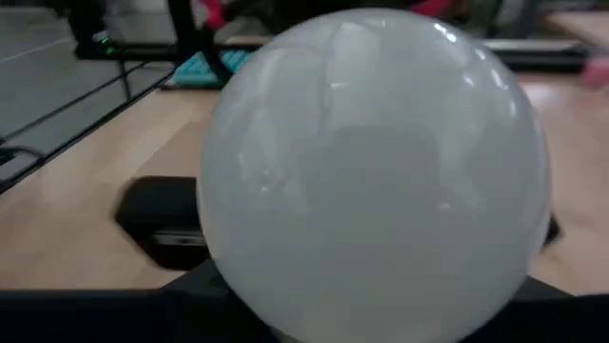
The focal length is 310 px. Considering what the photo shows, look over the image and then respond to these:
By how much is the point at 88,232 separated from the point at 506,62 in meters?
0.615

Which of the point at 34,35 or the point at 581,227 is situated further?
the point at 34,35

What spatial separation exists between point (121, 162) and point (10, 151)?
0.378ft

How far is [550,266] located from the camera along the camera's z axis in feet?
0.724

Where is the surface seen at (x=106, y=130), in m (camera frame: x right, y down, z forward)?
(-0.274, -0.058, 0.420)

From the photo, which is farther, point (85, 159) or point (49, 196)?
point (85, 159)

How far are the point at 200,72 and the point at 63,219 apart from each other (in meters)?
0.312

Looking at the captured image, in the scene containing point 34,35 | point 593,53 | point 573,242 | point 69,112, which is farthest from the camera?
point 34,35

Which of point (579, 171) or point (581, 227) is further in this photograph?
point (579, 171)

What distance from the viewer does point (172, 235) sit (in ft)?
0.443

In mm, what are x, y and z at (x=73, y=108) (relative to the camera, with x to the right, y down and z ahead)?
(-1816, -501, 2384)

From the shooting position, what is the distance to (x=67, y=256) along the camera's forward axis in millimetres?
250

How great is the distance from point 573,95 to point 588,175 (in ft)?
0.667

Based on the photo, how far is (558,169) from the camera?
12.12 inches

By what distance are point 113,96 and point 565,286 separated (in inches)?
119.42

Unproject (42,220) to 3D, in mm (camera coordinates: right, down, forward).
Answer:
(-246, 45, 285)

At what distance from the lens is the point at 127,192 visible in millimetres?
132

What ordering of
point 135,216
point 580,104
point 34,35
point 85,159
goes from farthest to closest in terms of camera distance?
point 34,35 → point 580,104 → point 85,159 → point 135,216

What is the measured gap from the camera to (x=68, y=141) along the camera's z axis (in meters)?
0.402

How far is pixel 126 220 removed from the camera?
126 mm

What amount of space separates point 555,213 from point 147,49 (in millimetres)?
744

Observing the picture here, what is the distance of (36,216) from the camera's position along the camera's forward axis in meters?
0.290

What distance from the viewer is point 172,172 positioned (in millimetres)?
334
